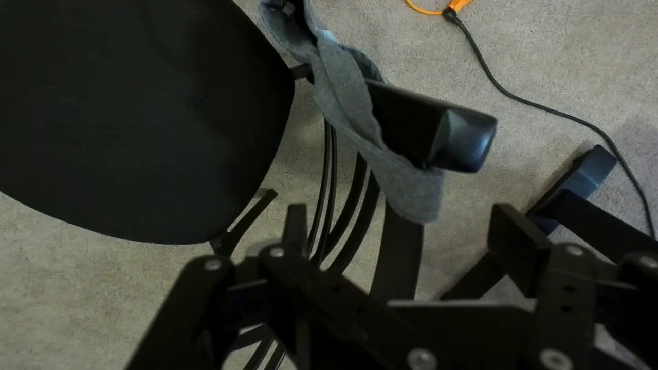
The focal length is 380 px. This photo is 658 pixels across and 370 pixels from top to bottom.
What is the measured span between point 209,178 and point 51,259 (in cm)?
92.8

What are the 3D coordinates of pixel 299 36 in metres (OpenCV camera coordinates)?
(-0.034, -0.159, 0.401)

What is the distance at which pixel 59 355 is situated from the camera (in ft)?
4.295

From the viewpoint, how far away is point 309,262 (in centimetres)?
11.1

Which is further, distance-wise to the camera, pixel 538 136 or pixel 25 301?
pixel 25 301

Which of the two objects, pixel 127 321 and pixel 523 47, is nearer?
pixel 523 47

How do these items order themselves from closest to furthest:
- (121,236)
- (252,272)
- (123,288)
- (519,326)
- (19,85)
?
(519,326) < (252,272) < (19,85) < (121,236) < (123,288)

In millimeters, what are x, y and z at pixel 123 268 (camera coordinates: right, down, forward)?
(-658, 261, 1195)

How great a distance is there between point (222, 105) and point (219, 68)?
5.4cm

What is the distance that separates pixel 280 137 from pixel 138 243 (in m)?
0.793

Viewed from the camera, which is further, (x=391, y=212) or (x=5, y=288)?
(x=5, y=288)

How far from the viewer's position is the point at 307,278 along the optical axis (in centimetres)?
9.8

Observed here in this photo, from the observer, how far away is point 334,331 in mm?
84

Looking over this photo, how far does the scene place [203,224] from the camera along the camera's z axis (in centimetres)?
63.8

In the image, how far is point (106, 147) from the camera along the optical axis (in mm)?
583

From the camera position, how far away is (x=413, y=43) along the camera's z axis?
3.173 feet

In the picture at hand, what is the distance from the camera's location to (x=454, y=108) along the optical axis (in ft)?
0.495

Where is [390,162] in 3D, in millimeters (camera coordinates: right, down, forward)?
(28, -11, 177)

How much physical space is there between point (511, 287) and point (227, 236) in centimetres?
92.0

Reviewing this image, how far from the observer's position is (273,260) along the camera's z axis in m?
0.113

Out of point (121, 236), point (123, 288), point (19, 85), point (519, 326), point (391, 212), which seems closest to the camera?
point (519, 326)

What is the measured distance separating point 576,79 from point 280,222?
896 millimetres

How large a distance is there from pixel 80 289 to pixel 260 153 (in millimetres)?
1002
